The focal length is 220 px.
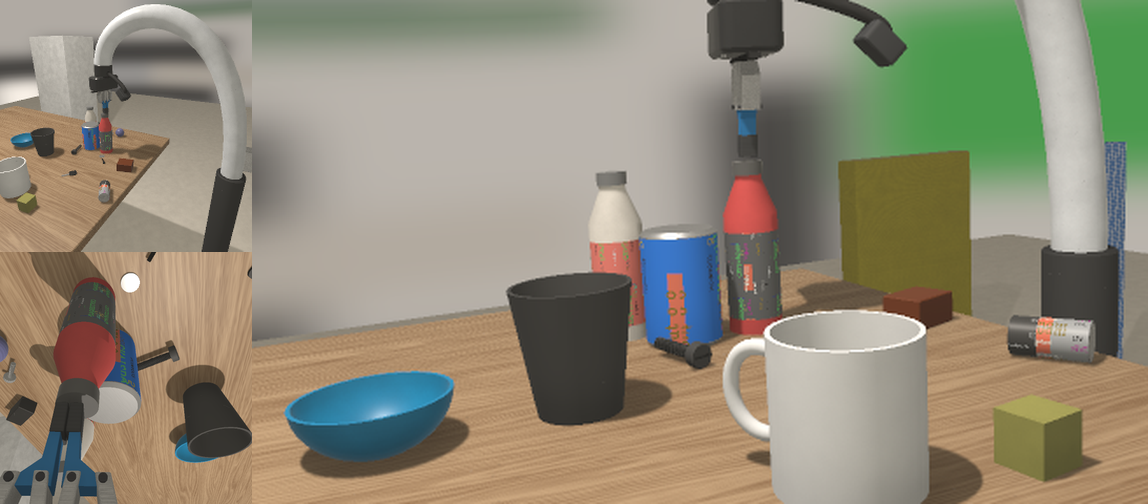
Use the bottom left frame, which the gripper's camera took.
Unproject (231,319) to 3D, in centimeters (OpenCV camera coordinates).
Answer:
(13.9, -7.7, 29.7)

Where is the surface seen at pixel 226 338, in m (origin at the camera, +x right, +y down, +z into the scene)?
(0.141, -0.056, 0.318)

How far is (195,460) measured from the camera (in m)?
0.513

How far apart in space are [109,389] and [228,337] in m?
0.200

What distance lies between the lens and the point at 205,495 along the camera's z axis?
78.5 cm

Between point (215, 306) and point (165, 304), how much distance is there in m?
0.064

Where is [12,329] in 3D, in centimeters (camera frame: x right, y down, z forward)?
(-15.8, -6.7, 29.1)

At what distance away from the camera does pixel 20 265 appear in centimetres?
23.4

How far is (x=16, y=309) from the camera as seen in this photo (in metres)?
0.270

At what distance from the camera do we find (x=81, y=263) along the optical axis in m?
0.237

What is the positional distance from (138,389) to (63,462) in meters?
0.116

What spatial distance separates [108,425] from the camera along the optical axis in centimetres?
46.3

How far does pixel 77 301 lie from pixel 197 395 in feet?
0.810

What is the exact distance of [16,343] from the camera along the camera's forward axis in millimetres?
308

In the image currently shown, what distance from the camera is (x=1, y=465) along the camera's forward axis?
1533 millimetres

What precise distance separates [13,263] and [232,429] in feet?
1.280

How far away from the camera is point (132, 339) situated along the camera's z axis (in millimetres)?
303
